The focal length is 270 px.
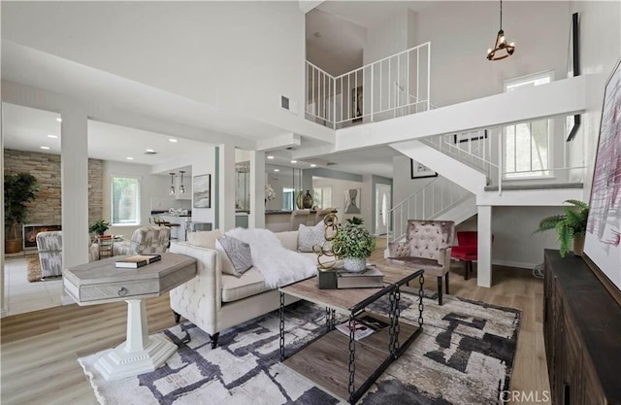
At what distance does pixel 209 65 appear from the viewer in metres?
3.06

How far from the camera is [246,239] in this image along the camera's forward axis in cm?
299

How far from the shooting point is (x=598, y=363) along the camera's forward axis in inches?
26.5

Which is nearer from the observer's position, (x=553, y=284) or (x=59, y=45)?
(x=553, y=284)

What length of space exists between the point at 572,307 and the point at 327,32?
663 cm

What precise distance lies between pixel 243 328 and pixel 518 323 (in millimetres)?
2589

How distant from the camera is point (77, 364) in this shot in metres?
1.92

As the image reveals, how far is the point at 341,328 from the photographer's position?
222 cm

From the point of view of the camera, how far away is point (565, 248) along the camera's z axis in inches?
68.3

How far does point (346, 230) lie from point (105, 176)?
8.30 meters

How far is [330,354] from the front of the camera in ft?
6.41

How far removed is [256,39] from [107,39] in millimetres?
1781

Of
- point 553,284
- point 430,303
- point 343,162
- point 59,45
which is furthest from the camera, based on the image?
point 343,162

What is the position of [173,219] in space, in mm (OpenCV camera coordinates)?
(-4028, 484, 7918)

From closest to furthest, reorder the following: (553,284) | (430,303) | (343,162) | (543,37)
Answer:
(553,284) → (430,303) → (543,37) → (343,162)

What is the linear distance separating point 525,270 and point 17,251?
10133mm

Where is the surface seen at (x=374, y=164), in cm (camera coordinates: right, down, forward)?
(175, -104, 744)

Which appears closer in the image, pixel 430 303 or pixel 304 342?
pixel 304 342

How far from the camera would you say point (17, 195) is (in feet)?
18.6

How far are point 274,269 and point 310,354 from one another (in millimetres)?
845

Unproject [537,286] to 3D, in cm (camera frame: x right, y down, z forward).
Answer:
(316, 116, 377)

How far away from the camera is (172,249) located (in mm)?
2518

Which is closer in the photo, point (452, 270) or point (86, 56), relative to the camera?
point (86, 56)
